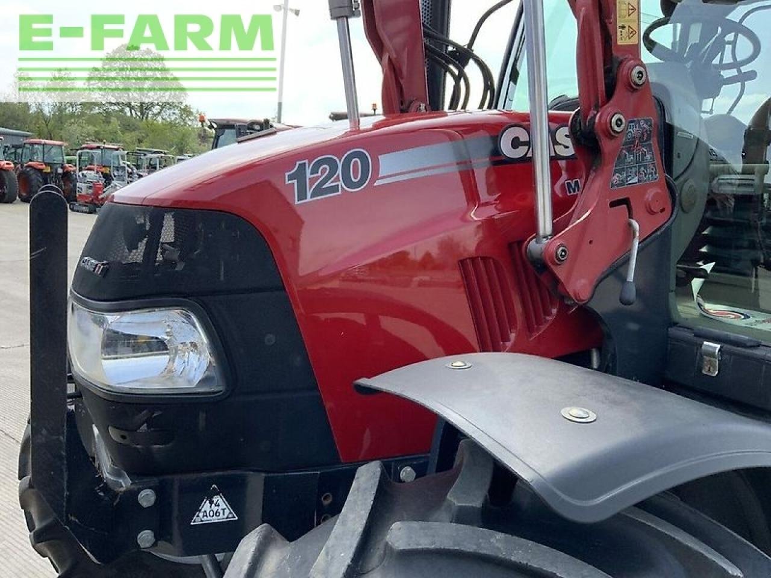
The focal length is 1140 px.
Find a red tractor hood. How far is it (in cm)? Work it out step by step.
Location: (391, 245)
Opposite edges: (118, 192), (592, 323)
Span in pixels = √((592 − 118)² + (323 − 192)²) = 492 px
Actual span ≈ 98.0 cm
Depth = focal length × actual span ÷ span in pixels = 1140 × 98.0 ÷ 492 = 227.1 cm
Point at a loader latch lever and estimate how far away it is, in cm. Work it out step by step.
Location: (630, 279)
Opposite edges: (627, 304), (636, 221)
Span in pixels = √((636 − 627)² + (304 − 221)²) = 83 px
Actual span ≈ 16.7 cm
Depth = focal length × actual span ÷ span in pixels = 1140 × 16.7 ÷ 83 = 229.4 cm
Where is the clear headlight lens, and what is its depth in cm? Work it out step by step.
Location: (143, 351)
Opposite edges: (69, 338), (217, 365)
Span in pixels = √((217 − 69)² + (365 − 338)²) = 150 px
Actual span ≈ 28.4 cm
Depth = focal length × actual span ÷ span in pixels = 1140 × 28.4 ÷ 150 = 215.8 cm
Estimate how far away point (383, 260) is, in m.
2.221
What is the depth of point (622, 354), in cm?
235.8
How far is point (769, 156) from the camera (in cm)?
240.0
